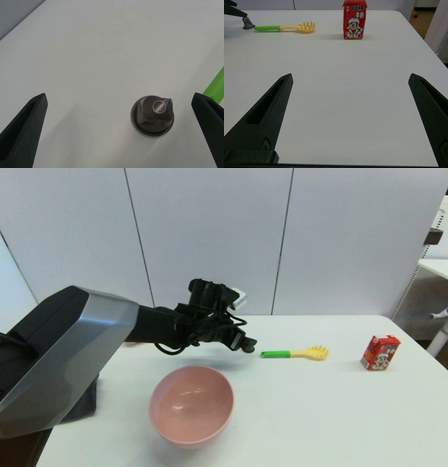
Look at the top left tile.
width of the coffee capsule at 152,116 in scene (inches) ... 1.5
